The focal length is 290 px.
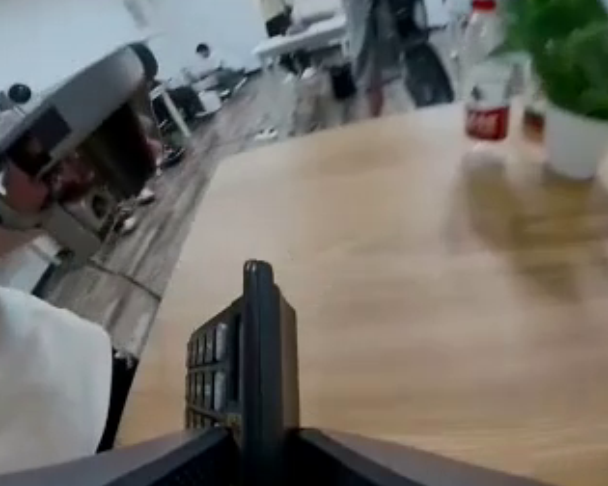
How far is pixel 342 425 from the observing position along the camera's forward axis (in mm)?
231

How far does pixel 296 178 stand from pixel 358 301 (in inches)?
11.09

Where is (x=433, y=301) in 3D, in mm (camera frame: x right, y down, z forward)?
(135, 58, 290)

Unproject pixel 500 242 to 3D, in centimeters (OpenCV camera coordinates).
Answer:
(22.6, -0.7, 31.3)

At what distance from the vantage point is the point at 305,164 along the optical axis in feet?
1.781

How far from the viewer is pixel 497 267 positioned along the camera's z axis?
293 millimetres

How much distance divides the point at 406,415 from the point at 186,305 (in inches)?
12.78

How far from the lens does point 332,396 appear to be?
252mm

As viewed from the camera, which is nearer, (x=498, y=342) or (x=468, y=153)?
(x=498, y=342)

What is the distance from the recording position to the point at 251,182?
0.566m

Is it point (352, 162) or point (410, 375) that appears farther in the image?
point (352, 162)

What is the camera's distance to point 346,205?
1.417ft

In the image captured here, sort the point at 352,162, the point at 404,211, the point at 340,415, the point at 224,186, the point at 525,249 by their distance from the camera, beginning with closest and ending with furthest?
1. the point at 340,415
2. the point at 525,249
3. the point at 404,211
4. the point at 352,162
5. the point at 224,186

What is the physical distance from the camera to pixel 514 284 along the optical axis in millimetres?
274

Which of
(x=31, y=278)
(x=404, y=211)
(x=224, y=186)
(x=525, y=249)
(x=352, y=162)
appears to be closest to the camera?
(x=525, y=249)

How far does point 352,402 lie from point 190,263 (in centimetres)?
34.5

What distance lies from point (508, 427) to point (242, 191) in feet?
1.727

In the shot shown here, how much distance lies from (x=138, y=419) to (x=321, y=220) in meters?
0.371

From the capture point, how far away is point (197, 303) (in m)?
0.395

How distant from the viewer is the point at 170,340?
0.366 meters

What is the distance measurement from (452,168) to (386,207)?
12.4cm

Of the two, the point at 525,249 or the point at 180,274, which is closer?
the point at 525,249

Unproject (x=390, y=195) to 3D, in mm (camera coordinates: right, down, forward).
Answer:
(123, -68, 417)
